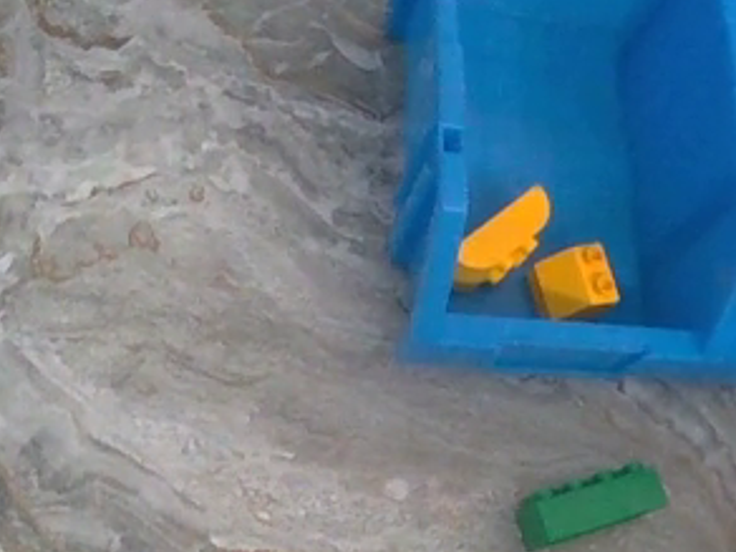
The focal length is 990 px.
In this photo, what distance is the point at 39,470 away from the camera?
432mm

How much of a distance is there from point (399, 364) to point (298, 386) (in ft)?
0.16

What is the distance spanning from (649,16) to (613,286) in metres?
0.15

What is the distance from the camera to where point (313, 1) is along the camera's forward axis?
21.86 inches

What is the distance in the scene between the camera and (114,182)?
49.1 cm

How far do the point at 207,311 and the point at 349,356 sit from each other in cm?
6.9

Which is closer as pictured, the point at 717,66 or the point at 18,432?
the point at 18,432

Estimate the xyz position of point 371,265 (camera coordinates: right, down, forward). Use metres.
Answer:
(0.003, -0.005, 0.499)

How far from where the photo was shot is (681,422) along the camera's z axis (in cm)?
49.7

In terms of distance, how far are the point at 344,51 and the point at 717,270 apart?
23.2 centimetres

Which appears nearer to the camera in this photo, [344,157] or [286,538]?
[286,538]

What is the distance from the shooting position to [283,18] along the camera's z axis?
54.7cm

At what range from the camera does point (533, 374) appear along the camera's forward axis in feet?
1.61

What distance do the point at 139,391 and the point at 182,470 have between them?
40 mm

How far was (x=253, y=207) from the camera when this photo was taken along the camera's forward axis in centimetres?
49.9

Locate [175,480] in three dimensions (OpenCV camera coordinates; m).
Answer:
(-0.083, 0.090, 0.440)

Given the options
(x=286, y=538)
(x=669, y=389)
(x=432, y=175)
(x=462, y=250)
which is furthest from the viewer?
(x=669, y=389)

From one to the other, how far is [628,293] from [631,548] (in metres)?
0.13

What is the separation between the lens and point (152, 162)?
49.9 cm

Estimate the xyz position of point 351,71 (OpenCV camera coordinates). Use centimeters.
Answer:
(-0.7, -10.8, 54.2)

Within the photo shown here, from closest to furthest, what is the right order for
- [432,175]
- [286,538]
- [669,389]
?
[432,175] < [286,538] < [669,389]

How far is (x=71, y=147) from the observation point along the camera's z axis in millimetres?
494
